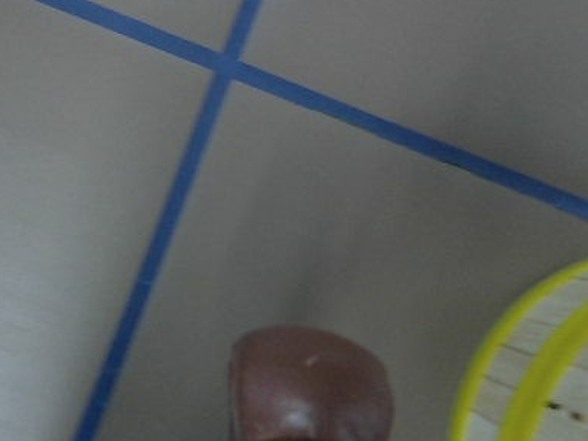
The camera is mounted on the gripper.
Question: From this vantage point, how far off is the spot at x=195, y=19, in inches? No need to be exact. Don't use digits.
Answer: Fourteen inches.

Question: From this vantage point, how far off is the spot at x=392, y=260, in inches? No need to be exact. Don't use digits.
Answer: Sixteen inches.

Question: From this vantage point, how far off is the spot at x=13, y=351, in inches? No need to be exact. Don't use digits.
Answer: Fourteen inches.

